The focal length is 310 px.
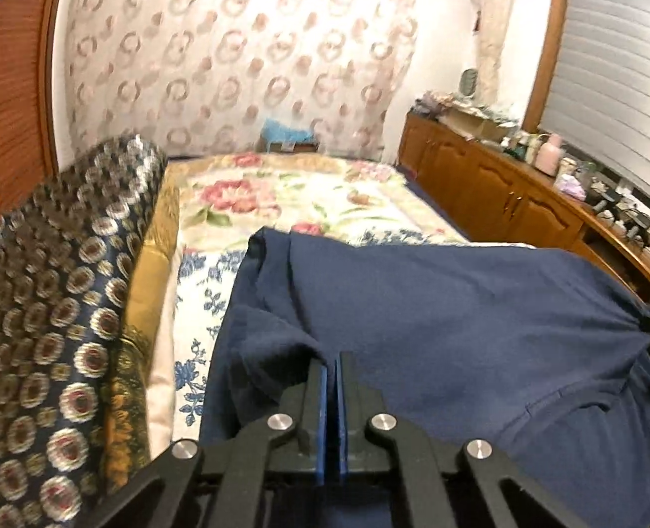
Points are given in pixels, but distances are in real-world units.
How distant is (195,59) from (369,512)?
2.031 metres

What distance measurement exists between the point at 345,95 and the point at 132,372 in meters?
2.078

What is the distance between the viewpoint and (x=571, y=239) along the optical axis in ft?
3.283

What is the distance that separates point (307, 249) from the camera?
0.256 m

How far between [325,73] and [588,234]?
173.8cm

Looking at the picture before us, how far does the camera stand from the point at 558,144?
122.9 centimetres

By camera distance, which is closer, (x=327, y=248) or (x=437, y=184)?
(x=327, y=248)

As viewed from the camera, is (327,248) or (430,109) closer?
(327,248)

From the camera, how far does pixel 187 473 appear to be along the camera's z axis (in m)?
0.053

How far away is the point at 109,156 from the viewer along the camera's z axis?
0.203 m

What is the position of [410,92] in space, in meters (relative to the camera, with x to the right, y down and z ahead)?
(0.617, -1.268, 1.939)

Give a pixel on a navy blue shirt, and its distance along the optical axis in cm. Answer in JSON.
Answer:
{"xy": [435, 310], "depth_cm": 23.4}

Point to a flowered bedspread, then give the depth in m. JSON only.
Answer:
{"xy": [285, 200], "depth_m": 1.015}

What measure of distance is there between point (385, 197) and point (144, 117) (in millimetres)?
1535

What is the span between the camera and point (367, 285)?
23.9 centimetres

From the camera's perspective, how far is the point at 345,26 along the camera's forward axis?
1.525 metres

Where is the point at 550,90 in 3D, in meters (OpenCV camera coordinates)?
(1.401, -1.127, 1.306)

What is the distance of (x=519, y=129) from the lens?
60.35 inches

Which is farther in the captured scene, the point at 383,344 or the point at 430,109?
the point at 430,109
